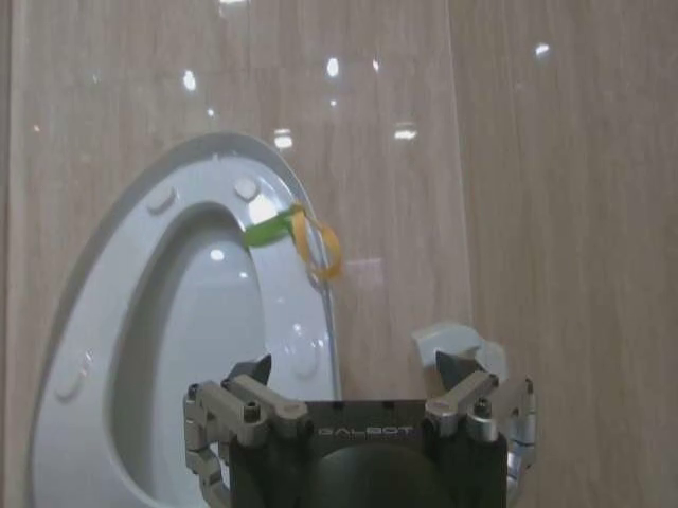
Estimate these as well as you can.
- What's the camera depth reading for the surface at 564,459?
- I'd estimate 0.46 m.
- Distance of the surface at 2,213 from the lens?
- Depth: 0.76 m.
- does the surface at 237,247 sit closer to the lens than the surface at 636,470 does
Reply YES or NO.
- NO
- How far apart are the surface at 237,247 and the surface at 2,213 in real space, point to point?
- approx 0.66 m
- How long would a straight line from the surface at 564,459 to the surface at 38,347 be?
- approx 0.98 m
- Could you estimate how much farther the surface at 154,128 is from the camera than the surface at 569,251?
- Approximately 0.36 m.
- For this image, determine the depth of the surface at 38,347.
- It's 0.72 m away.
